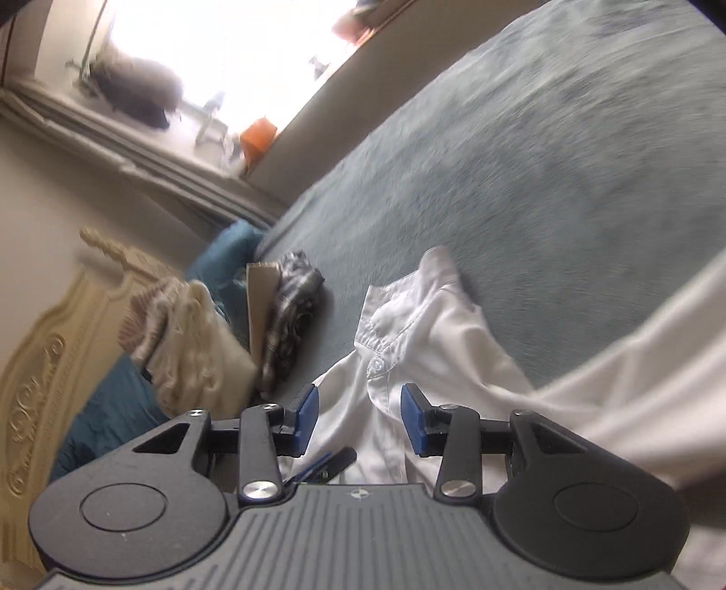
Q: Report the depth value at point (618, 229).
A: Close to 0.218 meters.
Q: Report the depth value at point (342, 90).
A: Close to 1.239 meters.
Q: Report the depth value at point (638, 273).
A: Close to 0.194 meters.
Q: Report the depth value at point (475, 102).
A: Close to 0.470 meters.
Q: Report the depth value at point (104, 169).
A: Close to 1.453 meters.
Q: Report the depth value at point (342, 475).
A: Close to 0.343 meters.
